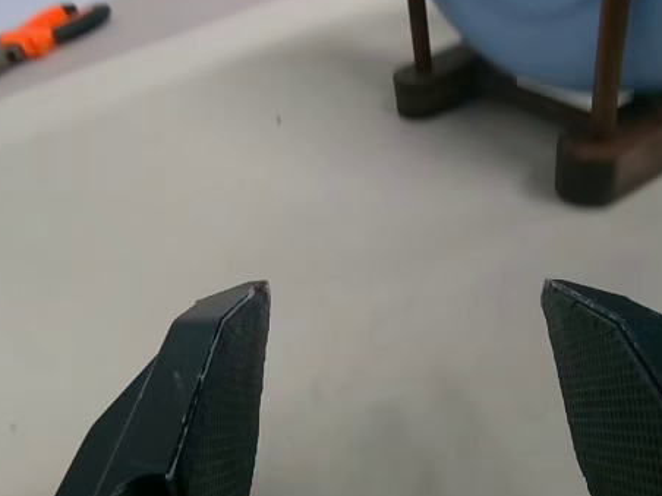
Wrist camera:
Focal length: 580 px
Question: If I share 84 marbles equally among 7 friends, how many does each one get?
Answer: Each friend gets 12 marbles, because 84 divided by 7 is 12.

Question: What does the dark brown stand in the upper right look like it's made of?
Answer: Dark-stained wood

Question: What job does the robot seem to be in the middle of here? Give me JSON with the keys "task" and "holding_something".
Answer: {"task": "unclear; the open gripper is over a pale surface near a dark stand with something blue in it", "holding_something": false}

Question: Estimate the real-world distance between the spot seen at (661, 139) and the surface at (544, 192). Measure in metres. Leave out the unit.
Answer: 0.039

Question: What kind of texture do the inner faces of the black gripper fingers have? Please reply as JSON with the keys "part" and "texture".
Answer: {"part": "inner faces of the gripper fingers", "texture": "fine grid of small raised bumps"}

